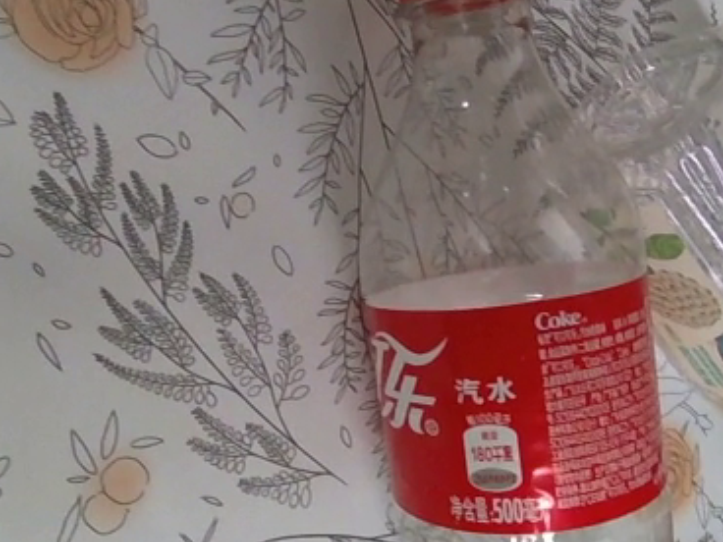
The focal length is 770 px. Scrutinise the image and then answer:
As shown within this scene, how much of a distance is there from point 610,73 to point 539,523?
0.469 feet

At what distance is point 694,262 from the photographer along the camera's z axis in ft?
0.62

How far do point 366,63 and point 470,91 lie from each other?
0.04 meters

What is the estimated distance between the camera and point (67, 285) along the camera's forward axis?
0.533 feet

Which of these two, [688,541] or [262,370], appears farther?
[688,541]

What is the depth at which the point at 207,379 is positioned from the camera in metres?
0.18

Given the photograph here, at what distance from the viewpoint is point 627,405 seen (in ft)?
0.50

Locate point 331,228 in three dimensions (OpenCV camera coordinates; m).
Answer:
(-0.008, -0.011, 0.191)

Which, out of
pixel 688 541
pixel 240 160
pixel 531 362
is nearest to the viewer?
pixel 531 362

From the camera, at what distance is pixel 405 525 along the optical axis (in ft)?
0.55

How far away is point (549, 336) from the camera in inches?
5.73

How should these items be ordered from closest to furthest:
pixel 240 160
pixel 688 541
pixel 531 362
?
1. pixel 531 362
2. pixel 240 160
3. pixel 688 541

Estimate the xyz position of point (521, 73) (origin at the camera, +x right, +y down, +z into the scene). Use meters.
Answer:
(0.034, -0.042, 0.163)

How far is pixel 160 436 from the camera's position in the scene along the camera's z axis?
0.564 ft

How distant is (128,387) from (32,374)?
0.02 meters

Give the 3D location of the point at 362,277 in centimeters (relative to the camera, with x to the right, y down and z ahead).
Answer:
(0.0, 0.2, 18.4)

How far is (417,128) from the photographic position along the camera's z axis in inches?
6.87

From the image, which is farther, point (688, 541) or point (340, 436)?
point (688, 541)

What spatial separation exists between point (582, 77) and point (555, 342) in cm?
11.3

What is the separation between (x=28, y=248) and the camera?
15.9 centimetres

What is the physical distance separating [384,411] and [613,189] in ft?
0.23

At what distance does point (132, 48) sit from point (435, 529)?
0.403 ft
